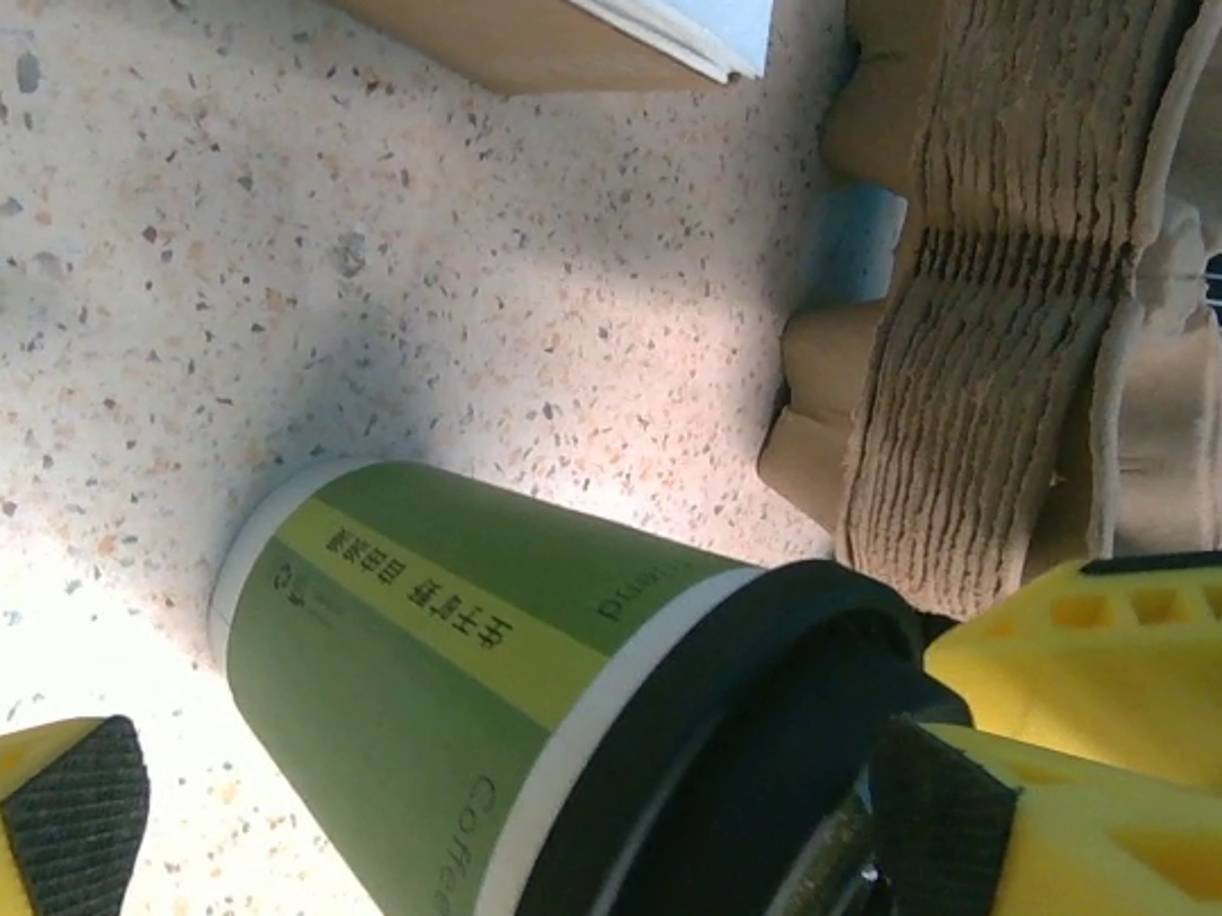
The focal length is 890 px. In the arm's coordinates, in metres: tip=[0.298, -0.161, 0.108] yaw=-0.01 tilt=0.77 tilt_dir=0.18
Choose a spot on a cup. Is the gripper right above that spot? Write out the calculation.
Cup: pixel (429, 692)
Going straight down, the gripper lands at: (140, 498)
Error right in the image ≈ 0.010 m
Error up in the image ≈ -0.009 m
Image right, in the arm's axes = (cos(yaw), sin(yaw)) = (cos(-0.01), sin(-0.01)) = (1.000, -0.010)
Image up, in the arm's axes = (-sin(yaw), cos(yaw)) = (0.010, 1.000)
Move = error right × image right + error up × image up = 0.010 × (1.000, -0.010) + (-0.009) × (0.010, 1.000) = (0.010, -0.009) m
Target = tip + move = (0.298, -0.161) + (0.010, -0.009) = (0.308, -0.170) m
Length of the move = √(0.010² + (-0.009)²) = 0.013 m
Lined up (within 0.02 m)? 0.013 < 0.02, so yes
